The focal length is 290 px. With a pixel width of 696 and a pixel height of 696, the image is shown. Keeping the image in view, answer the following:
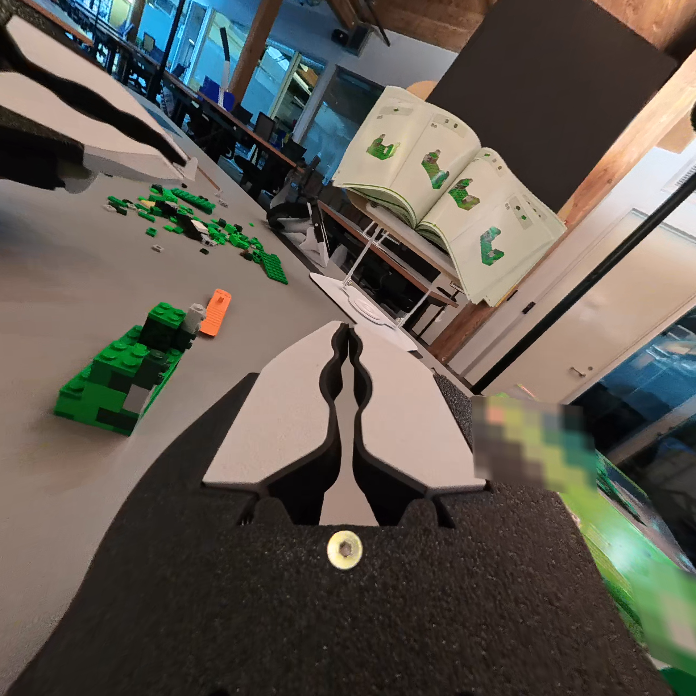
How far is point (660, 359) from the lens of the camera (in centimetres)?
284.4

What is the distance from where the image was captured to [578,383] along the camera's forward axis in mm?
3141

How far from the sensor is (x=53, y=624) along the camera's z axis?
0.295 feet

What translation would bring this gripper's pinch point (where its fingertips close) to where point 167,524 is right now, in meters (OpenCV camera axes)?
(-0.035, 0.044, -0.087)

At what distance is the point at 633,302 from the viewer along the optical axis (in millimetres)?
2898

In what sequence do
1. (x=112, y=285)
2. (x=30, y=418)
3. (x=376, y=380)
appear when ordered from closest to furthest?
(x=376, y=380), (x=30, y=418), (x=112, y=285)

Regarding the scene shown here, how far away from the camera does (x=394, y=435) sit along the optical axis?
7.4 centimetres

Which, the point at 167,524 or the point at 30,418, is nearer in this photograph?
the point at 167,524

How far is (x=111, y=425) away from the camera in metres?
0.140

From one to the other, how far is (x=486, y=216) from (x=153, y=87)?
511.1 cm

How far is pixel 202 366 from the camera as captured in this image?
21.1 cm

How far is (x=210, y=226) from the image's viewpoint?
0.420 m

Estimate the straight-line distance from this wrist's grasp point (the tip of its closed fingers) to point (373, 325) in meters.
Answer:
0.389

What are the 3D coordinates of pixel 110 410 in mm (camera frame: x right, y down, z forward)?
(-111, 29, 136)

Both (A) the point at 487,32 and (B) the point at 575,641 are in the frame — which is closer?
(B) the point at 575,641

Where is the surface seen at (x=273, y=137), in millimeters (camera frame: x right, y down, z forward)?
(-1151, -3261, 4533)

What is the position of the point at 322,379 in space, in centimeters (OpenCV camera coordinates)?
(-0.8, 1.0, 9.3)

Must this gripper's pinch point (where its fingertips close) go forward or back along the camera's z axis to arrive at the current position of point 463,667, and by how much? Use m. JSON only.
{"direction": "back", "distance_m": 0.105}

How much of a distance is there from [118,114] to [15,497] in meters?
0.215

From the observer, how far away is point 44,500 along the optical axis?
0.110 m

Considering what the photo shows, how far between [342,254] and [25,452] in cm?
273.9

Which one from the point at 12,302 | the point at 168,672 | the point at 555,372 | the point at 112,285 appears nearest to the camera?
the point at 168,672

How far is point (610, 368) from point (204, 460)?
3.923 m

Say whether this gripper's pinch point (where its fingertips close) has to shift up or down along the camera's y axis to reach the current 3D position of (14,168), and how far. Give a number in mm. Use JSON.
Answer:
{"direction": "up", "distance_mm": 91}

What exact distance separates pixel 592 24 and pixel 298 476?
2.518 ft

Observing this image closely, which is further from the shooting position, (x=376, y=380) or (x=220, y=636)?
(x=376, y=380)

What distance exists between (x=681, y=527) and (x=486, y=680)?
3.823 meters
